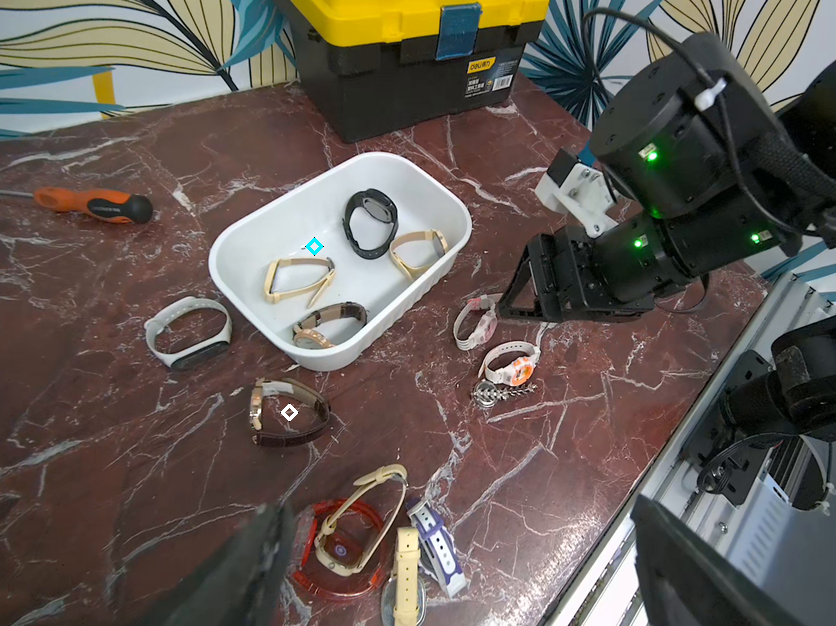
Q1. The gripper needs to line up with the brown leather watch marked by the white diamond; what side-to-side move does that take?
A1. Left: 6.2 inches.

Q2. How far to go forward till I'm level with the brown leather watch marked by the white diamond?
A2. 7.6 inches.

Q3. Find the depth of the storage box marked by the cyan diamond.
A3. 16.3 inches.

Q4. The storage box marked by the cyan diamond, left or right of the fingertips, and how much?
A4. Left: 6.7 inches.

